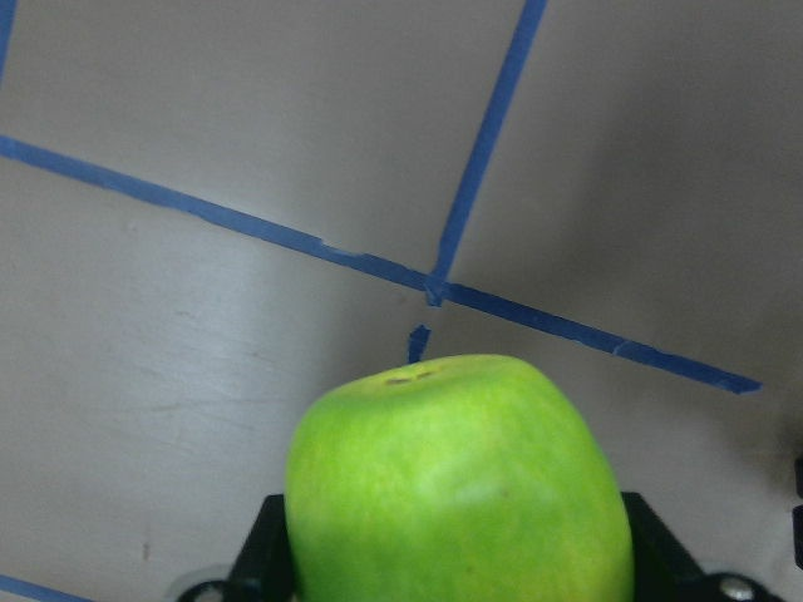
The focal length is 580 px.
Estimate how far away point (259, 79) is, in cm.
28.0
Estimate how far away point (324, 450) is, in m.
0.135
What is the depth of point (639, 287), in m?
0.302
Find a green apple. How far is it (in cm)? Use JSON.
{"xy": [449, 479], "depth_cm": 12.0}
